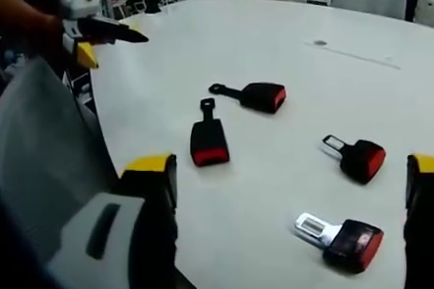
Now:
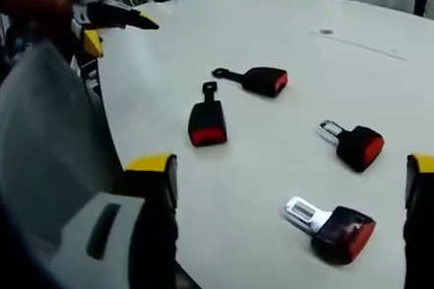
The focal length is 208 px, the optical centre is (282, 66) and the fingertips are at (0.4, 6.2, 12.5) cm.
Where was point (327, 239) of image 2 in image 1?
[339, 251]
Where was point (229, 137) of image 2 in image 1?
[231, 155]
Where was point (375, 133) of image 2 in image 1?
[377, 146]
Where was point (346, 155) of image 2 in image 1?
[350, 169]
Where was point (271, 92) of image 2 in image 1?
[270, 109]
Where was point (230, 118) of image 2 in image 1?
[230, 136]
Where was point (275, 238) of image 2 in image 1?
[285, 252]
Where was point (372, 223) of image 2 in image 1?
[380, 233]
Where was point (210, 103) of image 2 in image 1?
[209, 122]
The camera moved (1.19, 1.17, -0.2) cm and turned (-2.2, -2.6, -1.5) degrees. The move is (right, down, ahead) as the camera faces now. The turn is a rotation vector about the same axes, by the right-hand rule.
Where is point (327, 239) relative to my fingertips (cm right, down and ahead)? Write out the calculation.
Match in image 1: (339, 251)
Lens distortion: too large to triangulate
Estimated depth ≈ 12.4 cm
Right of the camera ≈ 3.7 cm
Down from the camera ≈ 14.3 cm
Offset = (right, down, depth) − fingertips = (3.7, 14.3, 12.4) − (0.4, 6.2, 12.5) = (3.3, 8.1, -0.1) cm
Would closing now pinch that exact spot? no
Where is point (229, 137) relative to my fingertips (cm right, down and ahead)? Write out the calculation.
Match in image 1: (231, 155)
Lens distortion: too large to triangulate
Estimated depth ≈ 26.3 cm
Right of the camera ≈ -7.1 cm
Down from the camera ≈ 9.6 cm
Offset = (right, down, depth) − fingertips = (-7.1, 9.6, 26.3) − (0.4, 6.2, 12.5) = (-7.5, 3.4, 13.8) cm
Would closing now pinch that exact spot? no
